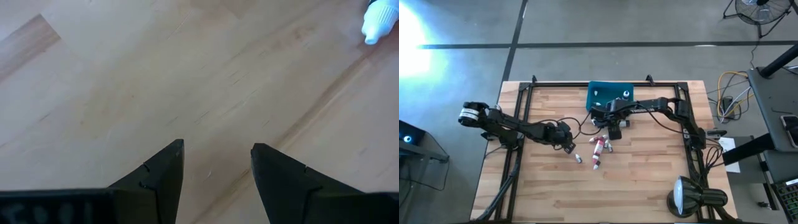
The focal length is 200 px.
<question>In gripper terms, how much left/right and up/down until the tool tip points at the white cap seen at [377, 25]?</question>
<answer>right 9.7 cm / up 6.5 cm</answer>
